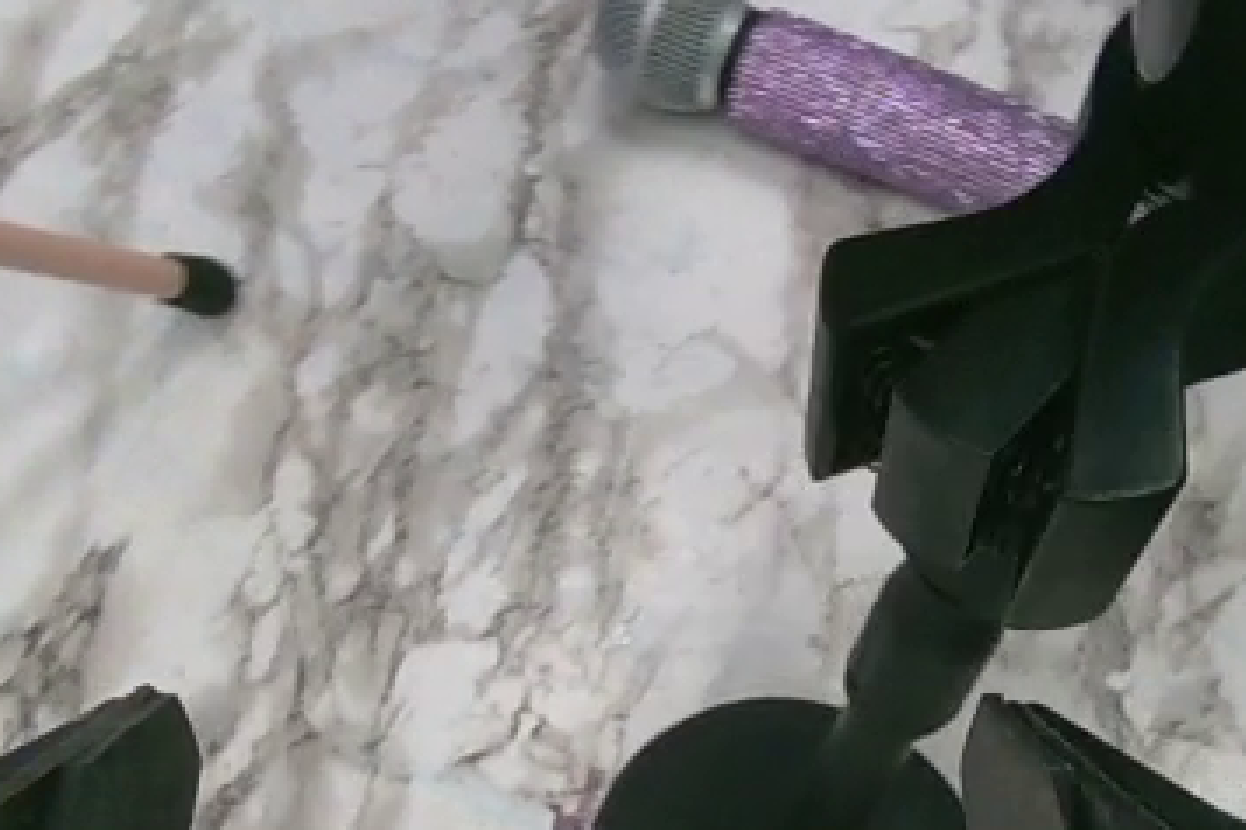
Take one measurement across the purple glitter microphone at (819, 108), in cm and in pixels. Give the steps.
Physical size ≈ 4.1 cm
Edges: (800, 155), (851, 36)
Size in pixels = √((851 - 800)² + (155 - 36)²) = 129 px
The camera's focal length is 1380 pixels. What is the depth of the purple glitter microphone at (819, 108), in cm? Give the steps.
Distance = focal length · physical size / size in pixels = 1380 · 4.1 / 129 = 43.9 cm
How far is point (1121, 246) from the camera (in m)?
0.168
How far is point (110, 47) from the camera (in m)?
0.517
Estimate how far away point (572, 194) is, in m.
0.480
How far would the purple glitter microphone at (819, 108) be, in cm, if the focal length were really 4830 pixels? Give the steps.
Distance = focal length · physical size / size in pixels = 4830 · 4.1 / 129 = 153.5 cm
